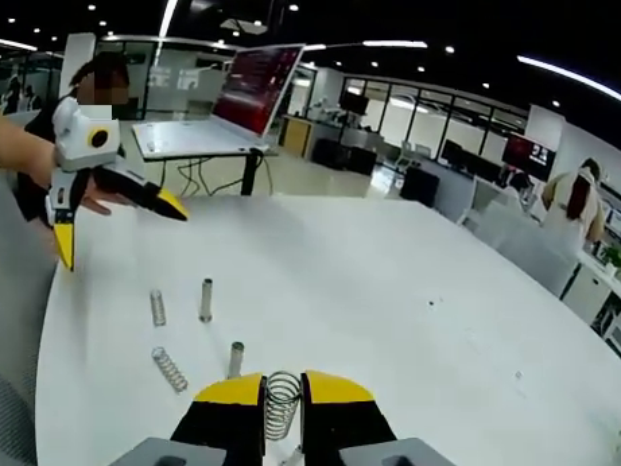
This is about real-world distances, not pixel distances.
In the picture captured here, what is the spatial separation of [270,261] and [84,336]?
0.31 meters

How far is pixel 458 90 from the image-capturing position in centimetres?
484.8

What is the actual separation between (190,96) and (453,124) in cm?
528.1

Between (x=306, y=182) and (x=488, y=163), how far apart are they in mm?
3674

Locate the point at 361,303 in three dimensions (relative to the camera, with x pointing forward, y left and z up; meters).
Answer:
(0.433, -0.082, -0.109)

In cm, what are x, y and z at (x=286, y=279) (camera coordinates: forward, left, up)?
(44.0, 3.7, -7.2)

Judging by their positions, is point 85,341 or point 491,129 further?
point 491,129

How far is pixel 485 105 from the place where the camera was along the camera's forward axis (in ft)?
15.42

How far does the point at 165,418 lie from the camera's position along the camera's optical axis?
19.0 cm

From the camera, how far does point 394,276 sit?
1.756 feet

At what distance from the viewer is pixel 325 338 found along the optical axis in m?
0.34

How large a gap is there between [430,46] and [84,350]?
209.46 inches

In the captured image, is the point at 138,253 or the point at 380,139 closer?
the point at 138,253

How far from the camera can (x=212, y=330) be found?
305mm

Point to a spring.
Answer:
[283,404]

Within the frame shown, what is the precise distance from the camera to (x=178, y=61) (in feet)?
14.36

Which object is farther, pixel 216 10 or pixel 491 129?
pixel 491 129

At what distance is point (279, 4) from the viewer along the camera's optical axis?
1.907 feet
